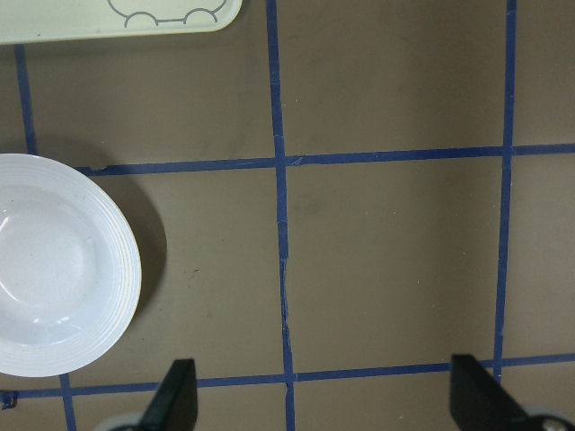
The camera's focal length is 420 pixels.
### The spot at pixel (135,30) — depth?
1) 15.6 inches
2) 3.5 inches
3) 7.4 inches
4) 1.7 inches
1

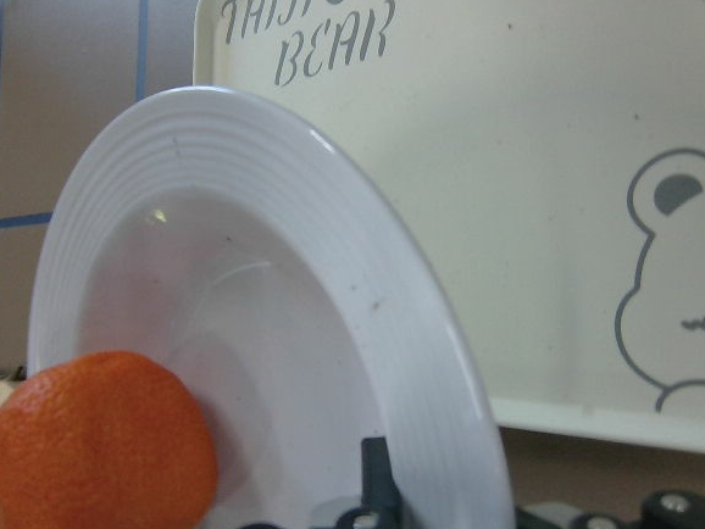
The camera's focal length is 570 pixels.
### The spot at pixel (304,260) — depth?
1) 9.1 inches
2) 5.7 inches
2

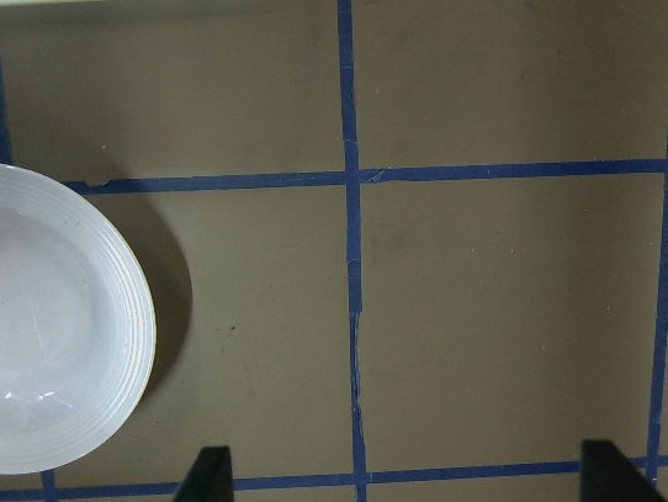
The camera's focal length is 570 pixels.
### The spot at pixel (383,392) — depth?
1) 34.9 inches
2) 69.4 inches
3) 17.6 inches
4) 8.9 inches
3

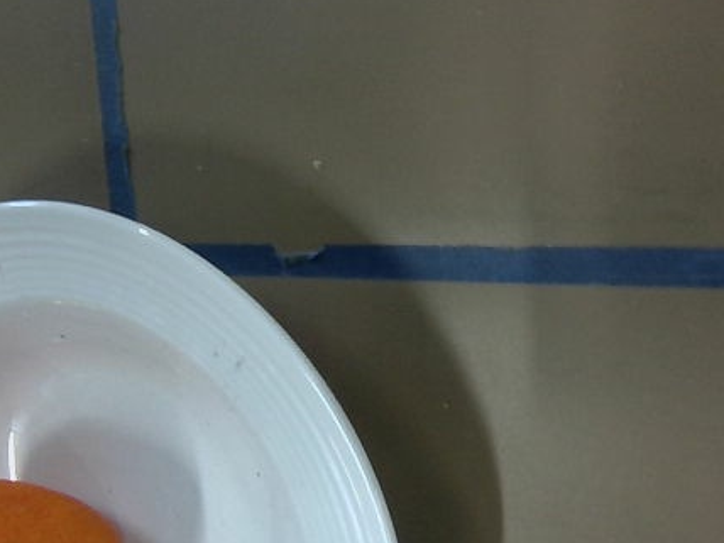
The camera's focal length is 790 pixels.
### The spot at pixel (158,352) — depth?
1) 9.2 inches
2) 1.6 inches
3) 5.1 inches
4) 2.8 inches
1

